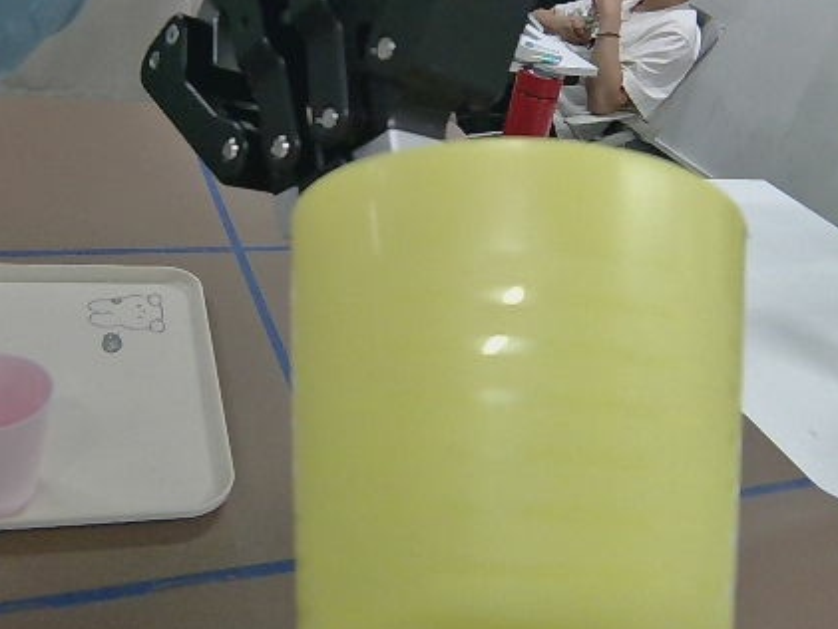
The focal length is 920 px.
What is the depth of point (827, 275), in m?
1.373
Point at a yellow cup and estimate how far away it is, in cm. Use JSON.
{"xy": [518, 307], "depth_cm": 13.4}
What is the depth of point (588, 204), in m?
0.136
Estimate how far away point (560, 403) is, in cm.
13.2
